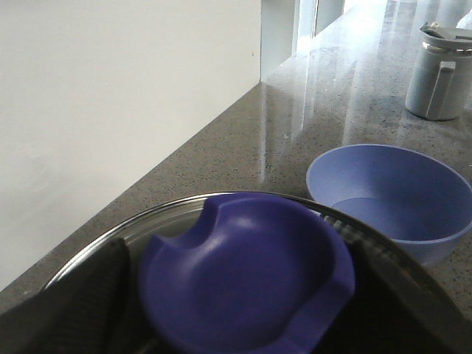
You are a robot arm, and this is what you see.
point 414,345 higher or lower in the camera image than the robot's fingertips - Lower
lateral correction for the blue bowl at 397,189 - Right
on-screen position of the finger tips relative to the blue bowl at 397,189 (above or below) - Below
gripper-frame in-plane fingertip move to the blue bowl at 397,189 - Right 183mm and down 100mm
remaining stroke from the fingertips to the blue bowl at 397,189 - 272mm
